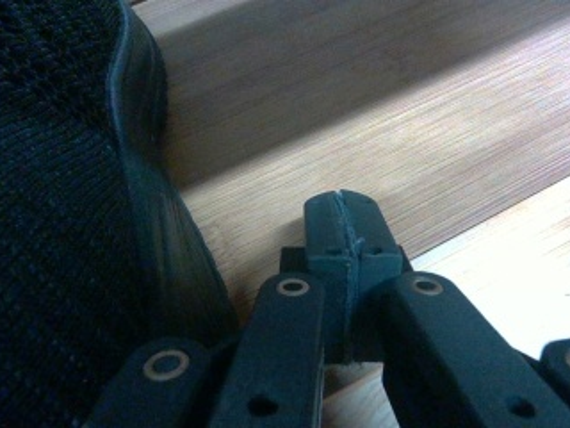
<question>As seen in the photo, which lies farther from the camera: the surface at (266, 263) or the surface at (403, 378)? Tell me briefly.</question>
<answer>It would be the surface at (266, 263).</answer>
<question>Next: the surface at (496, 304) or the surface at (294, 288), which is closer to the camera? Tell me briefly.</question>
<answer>The surface at (294, 288) is nearer the lens.</answer>
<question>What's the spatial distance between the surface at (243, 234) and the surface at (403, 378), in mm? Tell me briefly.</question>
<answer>Close to 70 millimetres.</answer>
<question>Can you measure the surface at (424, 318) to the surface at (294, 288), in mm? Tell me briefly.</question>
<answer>About 24 millimetres apart.</answer>
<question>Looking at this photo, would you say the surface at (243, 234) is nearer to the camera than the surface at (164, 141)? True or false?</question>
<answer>true</answer>
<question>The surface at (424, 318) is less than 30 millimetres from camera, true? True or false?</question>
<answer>false</answer>
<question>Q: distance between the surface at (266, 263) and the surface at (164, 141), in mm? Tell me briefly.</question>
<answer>About 67 millimetres apart.</answer>
